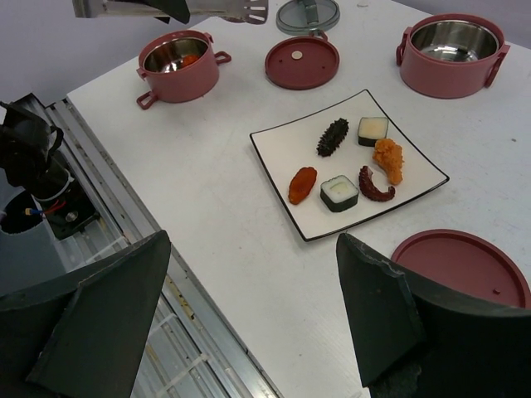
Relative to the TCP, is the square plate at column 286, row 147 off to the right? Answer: yes
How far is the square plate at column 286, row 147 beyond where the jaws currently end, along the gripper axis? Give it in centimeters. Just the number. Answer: 31
